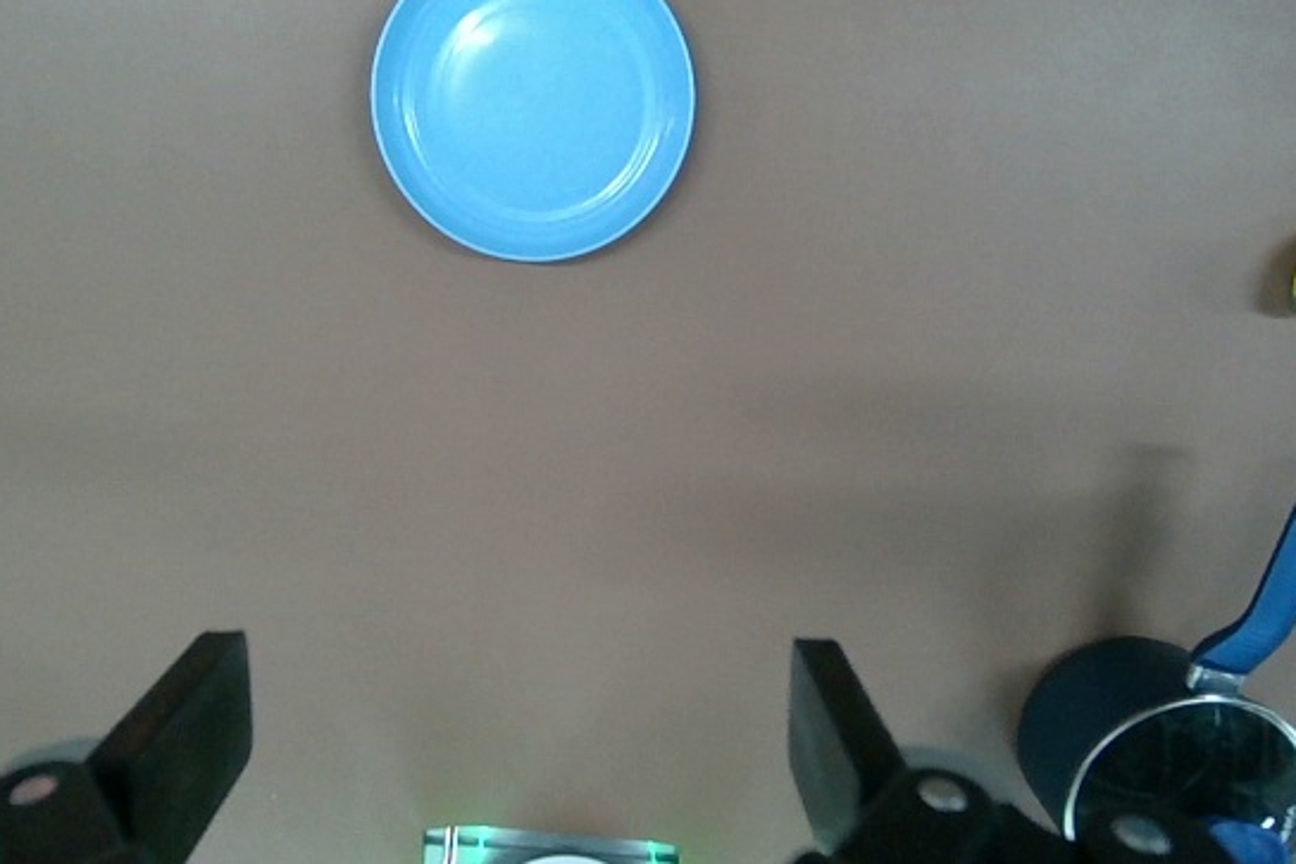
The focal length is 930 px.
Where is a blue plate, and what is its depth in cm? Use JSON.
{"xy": [532, 77], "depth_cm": 57.6}
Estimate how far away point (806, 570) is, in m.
0.652
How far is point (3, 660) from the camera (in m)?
0.664
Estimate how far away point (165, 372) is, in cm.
62.1
